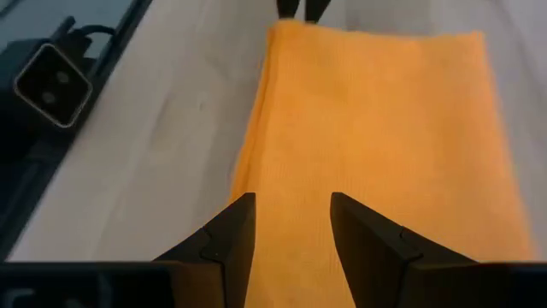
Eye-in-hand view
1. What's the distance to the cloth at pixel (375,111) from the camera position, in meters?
0.187 m.
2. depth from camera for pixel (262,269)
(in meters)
0.143 m.
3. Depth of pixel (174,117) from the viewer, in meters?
0.204 m.
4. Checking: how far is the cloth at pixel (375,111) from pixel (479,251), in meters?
0.098 m.
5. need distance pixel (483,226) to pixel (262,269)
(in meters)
0.121 m.
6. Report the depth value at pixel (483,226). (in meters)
0.149 m.
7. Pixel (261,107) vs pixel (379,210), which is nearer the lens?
Pixel (379,210).
